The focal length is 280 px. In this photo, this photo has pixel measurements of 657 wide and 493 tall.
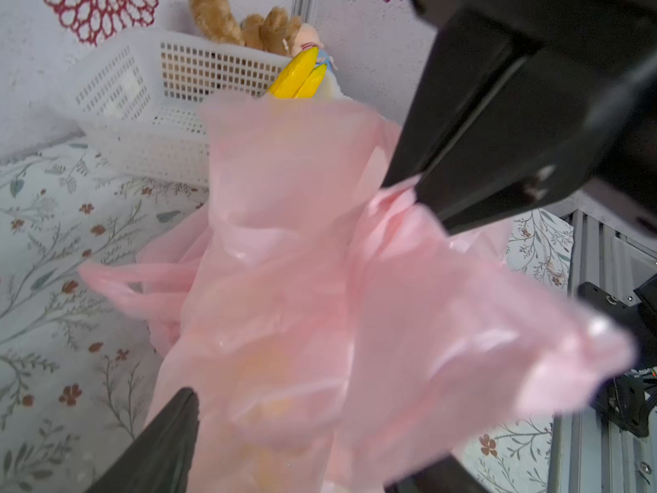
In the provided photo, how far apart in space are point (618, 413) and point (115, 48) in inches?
29.77

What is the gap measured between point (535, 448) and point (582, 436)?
0.210 feet

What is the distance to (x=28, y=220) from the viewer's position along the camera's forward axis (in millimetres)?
282

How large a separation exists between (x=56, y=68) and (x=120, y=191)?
19.6cm

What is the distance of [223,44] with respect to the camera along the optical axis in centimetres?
43.4

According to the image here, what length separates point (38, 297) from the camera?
0.243 meters

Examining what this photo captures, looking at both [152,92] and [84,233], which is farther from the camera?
[152,92]

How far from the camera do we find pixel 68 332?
0.771ft

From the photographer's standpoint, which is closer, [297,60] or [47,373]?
[47,373]

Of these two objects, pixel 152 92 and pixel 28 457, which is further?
pixel 152 92

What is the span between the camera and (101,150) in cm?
31.1

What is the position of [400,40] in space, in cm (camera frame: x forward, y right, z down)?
(63.2, 15.5, -42.6)

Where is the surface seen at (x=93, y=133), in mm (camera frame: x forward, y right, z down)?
(283, -272, -122)

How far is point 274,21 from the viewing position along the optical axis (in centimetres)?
49.1

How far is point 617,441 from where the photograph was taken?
34.5 cm

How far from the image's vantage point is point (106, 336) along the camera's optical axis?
24.4cm

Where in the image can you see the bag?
(300,277)

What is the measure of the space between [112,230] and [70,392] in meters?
0.173
